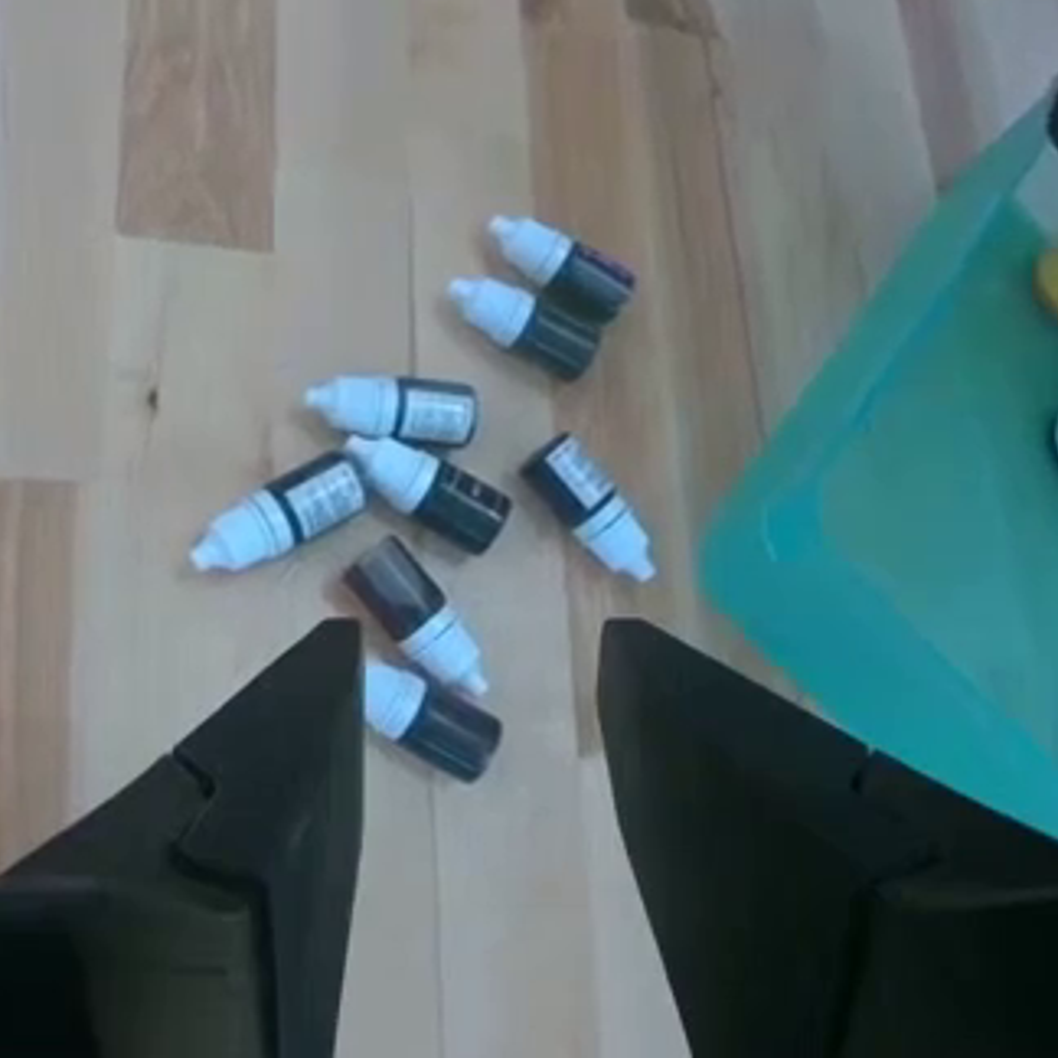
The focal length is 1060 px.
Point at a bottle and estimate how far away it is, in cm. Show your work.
Pixel: (586, 501)
Edge pixels: (541, 448), (651, 577)
Span in pixels = sqrt((651 - 541)**2 + (577 - 448)**2) = 170 px
Physical span ~ 5.0 cm
Distance = focal length * physical span / span in pixels = 1060 * 5.0 / 170 = 31.2 cm
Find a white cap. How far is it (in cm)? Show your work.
Pixel: (497, 308)
Edge pixels: (452, 288), (522, 323)
Span in pixels = sqrt((522 - 452)**2 + (323 - 288)**2) = 78 px
Physical span ~ 2.3 cm
Distance = focal length * physical span / span in pixels = 1060 * 2.3 / 78 = 31.3 cm
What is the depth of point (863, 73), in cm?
41.9
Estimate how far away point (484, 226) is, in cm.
34.1
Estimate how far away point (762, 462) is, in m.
0.332
